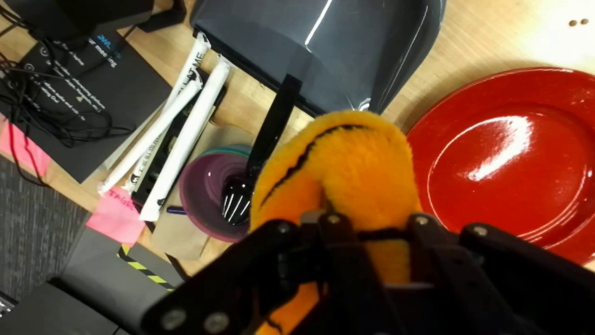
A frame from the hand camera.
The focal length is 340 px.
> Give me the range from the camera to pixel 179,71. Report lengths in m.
About 0.414 meters.
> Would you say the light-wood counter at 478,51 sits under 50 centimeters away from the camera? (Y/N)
Y
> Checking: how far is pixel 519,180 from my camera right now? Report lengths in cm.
38.8 centimeters or so.
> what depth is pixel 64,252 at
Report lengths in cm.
It's roughly 219.3 centimeters from the lens.
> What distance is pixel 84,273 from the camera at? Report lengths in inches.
Depth: 86.3 inches.
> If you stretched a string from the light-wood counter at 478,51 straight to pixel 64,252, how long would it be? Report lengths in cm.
About 258.5 centimeters apart.
